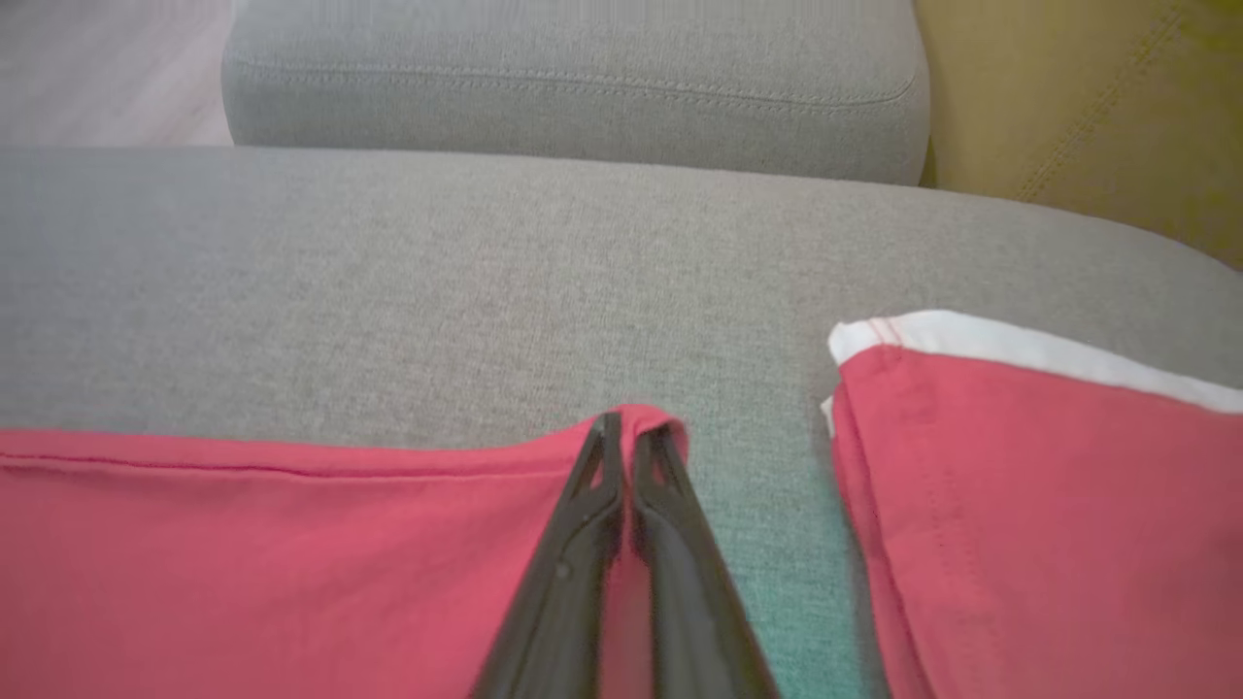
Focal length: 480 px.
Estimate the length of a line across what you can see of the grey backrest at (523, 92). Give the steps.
True size ≈ 50.4 cm
Endpoints: (223, 92), (928, 92)
Apparent size = 928 − 223 = 705 px
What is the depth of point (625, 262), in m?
0.181
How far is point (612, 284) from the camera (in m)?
0.174
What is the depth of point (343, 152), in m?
0.222
